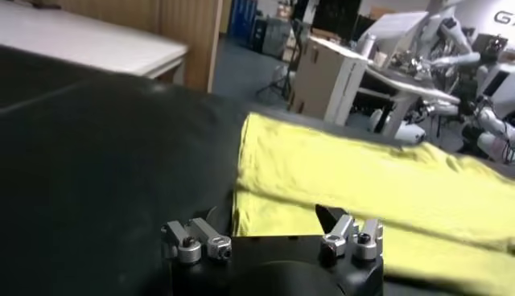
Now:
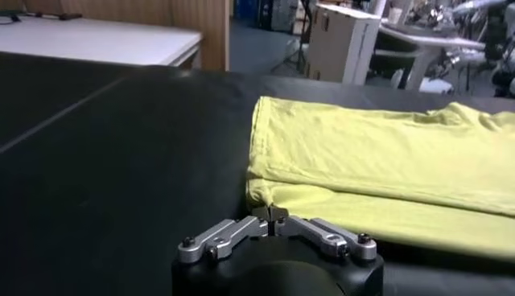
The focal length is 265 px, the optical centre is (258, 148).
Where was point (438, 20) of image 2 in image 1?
[418, 69]
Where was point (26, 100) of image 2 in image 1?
out of view
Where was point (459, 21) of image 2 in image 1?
[436, 73]
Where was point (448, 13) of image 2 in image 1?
[427, 64]
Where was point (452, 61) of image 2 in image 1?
[428, 109]
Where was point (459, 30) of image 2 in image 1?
[435, 82]
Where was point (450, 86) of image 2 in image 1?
[423, 132]
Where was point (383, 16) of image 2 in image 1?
[369, 58]
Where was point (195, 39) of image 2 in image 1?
[180, 51]
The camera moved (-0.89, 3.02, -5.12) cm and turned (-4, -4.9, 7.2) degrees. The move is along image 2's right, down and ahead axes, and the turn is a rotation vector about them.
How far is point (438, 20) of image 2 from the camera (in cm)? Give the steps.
In image 1: (418, 69)
Lens distortion: small
With the camera's turn undone = (418, 69) rotated by (4, 4.9, -7.2) degrees = (442, 20)
Parallax in x = 442 − 438 = 4 px, too small to triangulate
Depth ≈ 233.3 cm
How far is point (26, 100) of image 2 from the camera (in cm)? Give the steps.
In image 1: out of view, so can't triangulate
Depth ≈ 43.4 cm
